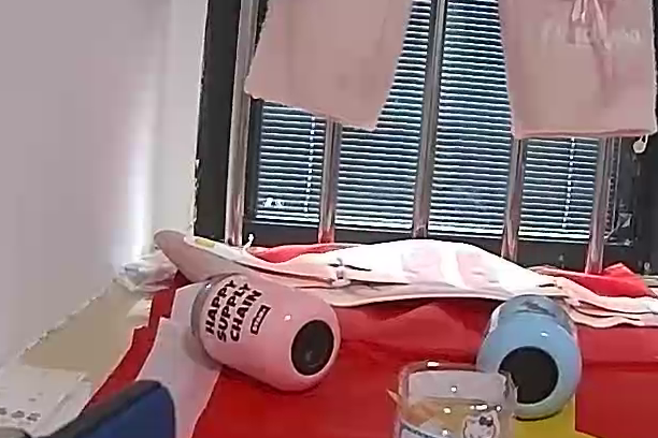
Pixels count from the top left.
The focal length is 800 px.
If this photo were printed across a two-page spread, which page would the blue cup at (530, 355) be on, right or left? right
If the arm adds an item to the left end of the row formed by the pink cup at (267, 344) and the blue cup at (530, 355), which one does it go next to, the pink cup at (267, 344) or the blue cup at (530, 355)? the pink cup
